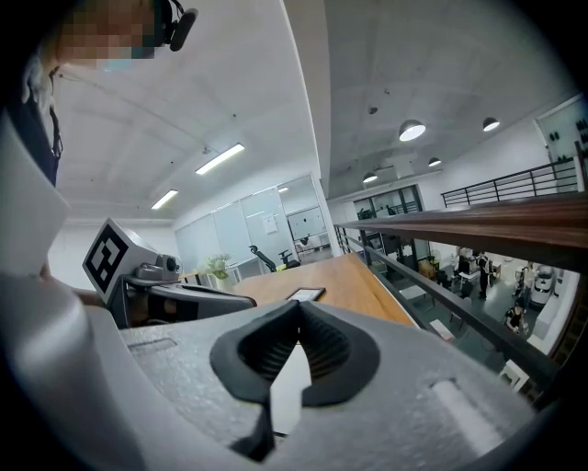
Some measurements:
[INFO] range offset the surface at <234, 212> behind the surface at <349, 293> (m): 3.23
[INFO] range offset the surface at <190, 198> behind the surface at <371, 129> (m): 1.05
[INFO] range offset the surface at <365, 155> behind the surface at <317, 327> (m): 4.30
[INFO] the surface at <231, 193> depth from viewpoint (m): 3.69
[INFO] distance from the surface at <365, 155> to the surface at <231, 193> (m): 4.68
